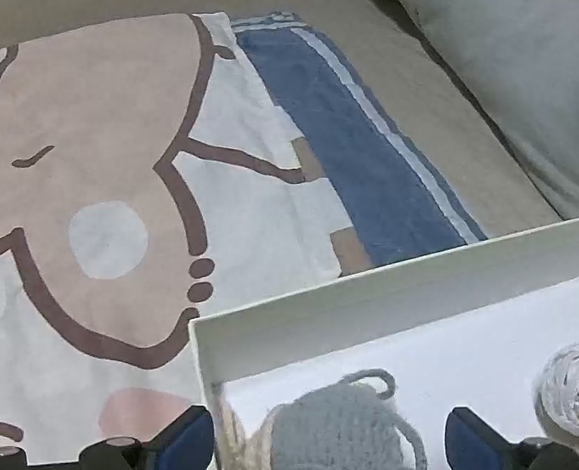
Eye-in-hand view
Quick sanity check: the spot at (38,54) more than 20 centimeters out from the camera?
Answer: Yes
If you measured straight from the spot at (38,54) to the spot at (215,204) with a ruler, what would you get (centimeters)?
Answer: Roughly 25.3 centimeters in a straight line.
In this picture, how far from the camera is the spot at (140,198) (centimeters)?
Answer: 30.5 centimeters, roughly.
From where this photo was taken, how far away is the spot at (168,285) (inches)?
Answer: About 10.5 inches from the camera.
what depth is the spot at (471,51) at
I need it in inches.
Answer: Roughly 16.5 inches.
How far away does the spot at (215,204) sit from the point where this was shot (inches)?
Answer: About 11.8 inches from the camera.
